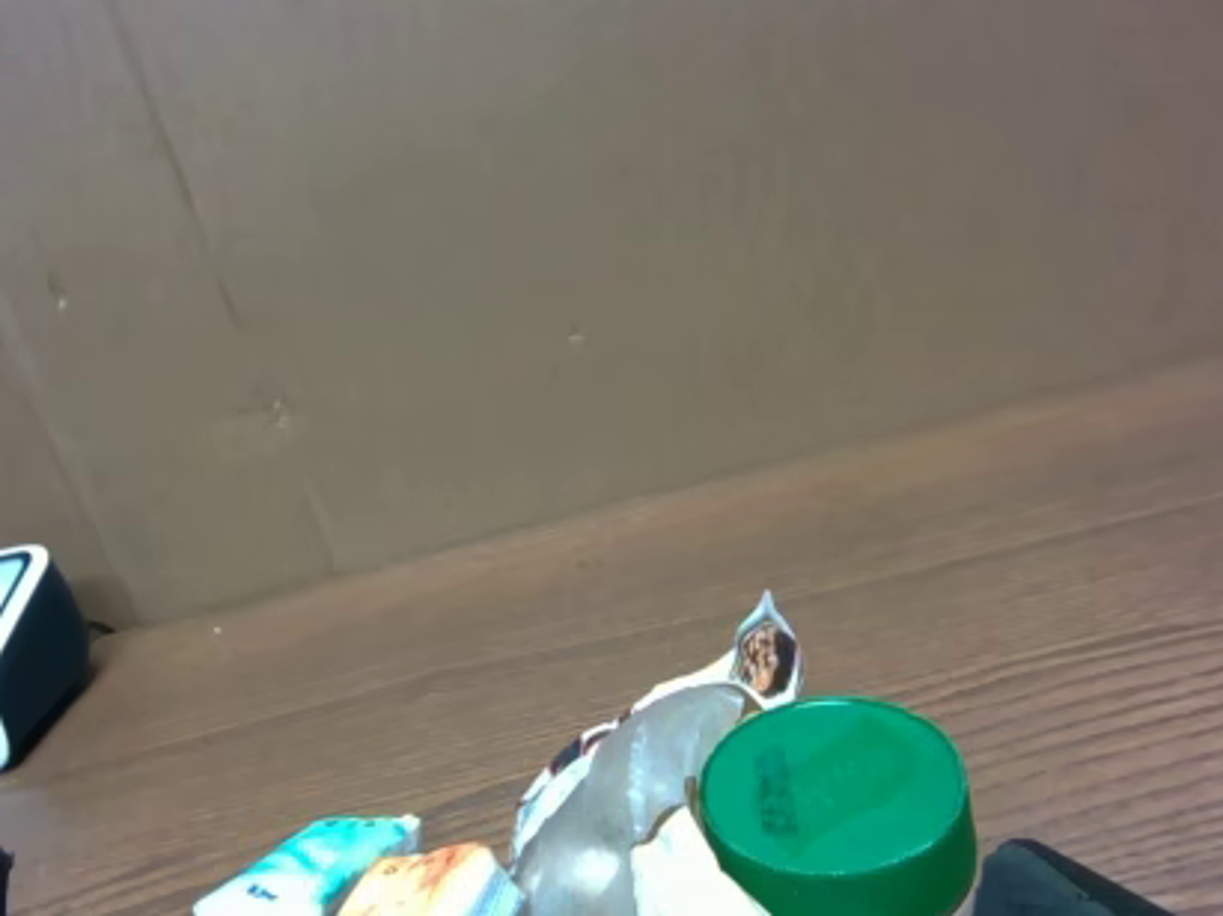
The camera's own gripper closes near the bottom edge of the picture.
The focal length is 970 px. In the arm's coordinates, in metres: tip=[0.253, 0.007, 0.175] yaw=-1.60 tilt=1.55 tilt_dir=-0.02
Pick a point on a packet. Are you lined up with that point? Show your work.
Packet: at (263, 911)
Going straight down, the gripper lands: below the image
Gap right in the image ≈ -0.126 m
Gap up in the image ≈ 0.154 m
Image right, in the arm's axes = (cos(yaw), sin(yaw)) = (cos(-1.60), sin(-1.60)) = (-0.029, -1.000)
Image up, in the arm's axes = (-sin(yaw), cos(yaw)) = (1.000, -0.029)
Move = gap right × image right + gap up × image up = -0.126 × (-0.029, -1.000) + 0.154 × (1.000, -0.029) = (0.158, 0.122) m
Target = tip + move = (0.253, 0.007) + (0.158, 0.122) = (0.411, 0.129) m
Distance to move = √(0.158² + 0.122²) = 0.200 m
Lined up (within 0.02 m)? 0.200 ≥ 0.02, so no
